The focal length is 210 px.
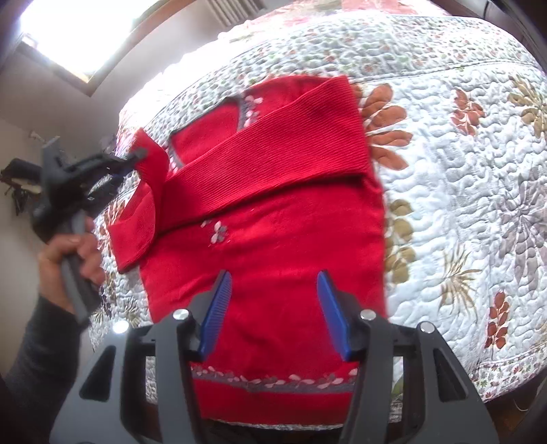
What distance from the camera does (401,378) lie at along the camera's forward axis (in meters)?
0.160

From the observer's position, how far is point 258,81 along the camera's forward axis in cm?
27.8

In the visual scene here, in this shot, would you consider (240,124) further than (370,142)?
Yes

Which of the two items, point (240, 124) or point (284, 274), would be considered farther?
point (240, 124)

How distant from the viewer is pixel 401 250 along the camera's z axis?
0.641 feet

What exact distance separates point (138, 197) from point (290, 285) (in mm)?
369

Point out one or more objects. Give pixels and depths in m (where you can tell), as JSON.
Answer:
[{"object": "quilted bed", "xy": [462, 154]}, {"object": "red sweater", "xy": [274, 239], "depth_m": 0.250}]

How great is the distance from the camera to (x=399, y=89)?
215 mm

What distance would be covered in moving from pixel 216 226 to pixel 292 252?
11.5 centimetres

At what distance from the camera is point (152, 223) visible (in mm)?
350

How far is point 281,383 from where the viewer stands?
8.44 inches

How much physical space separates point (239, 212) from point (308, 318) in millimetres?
157

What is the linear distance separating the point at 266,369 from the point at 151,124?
0.520m

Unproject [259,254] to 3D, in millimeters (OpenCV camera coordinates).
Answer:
(-19, 36, 253)

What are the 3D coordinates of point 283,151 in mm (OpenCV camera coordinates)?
(10, -93, 258)

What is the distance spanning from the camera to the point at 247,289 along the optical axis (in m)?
0.250

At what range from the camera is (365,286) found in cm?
20.3
